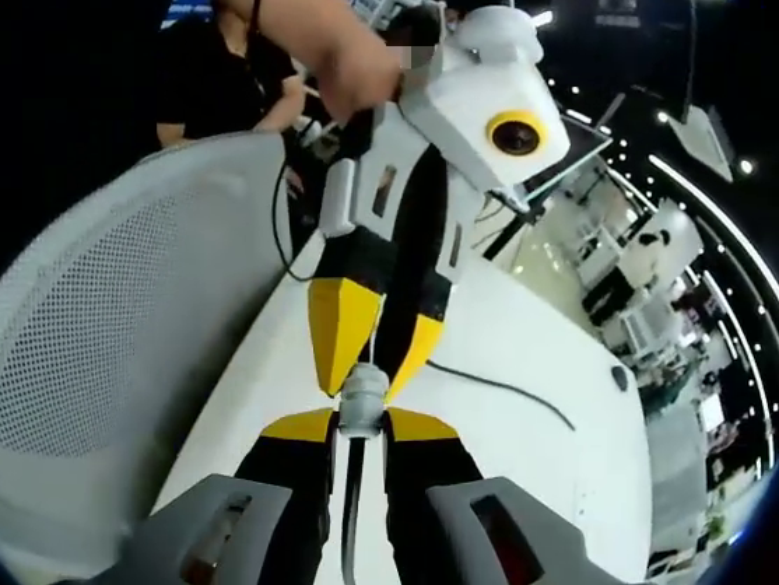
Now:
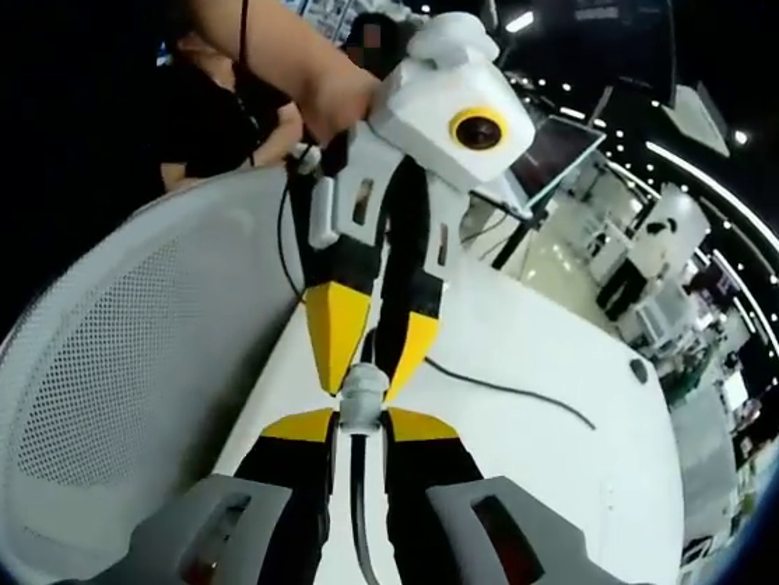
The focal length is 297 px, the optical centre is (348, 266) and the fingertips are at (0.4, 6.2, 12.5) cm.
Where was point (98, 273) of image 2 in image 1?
[80, 230]
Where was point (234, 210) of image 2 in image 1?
[227, 174]
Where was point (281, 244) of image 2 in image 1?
[275, 214]
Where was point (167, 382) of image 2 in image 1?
[144, 347]
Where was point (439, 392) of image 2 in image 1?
[422, 381]
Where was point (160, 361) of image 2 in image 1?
[138, 325]
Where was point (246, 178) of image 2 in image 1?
[242, 141]
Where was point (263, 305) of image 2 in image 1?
[249, 275]
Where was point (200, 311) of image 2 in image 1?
[183, 275]
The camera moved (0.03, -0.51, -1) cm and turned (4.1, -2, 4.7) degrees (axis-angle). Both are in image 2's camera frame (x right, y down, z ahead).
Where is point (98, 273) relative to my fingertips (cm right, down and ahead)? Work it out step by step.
In image 1: (80, 230)
Lens distortion: too large to triangulate
Estimated depth ≈ 15.3 cm
Right of the camera ≈ -17.5 cm
Down from the camera ≈ 0.5 cm
Offset = (right, down, depth) − fingertips = (-17.5, 0.5, 15.3) − (0.4, 6.2, 12.5) = (-17.9, -5.7, 2.8) cm
Between the fingers? no
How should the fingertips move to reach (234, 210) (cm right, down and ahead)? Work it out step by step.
In image 1: (227, 174)
Lens distortion: small
Without the rotation = (227, 174) rotated by (-4.1, 2, -4.7) degrees = (235, 207)
Disparity in y = 207 − 210 = -3 px, too small to triangulate
Estimated depth ≈ 27.1 cm
Right of the camera ≈ -11.1 cm
Down from the camera ≈ -5.4 cm
Offset = (right, down, depth) − fingertips = (-11.1, -5.4, 27.1) − (0.4, 6.2, 12.5) = (-11.5, -11.6, 14.6) cm
Between the fingers? no
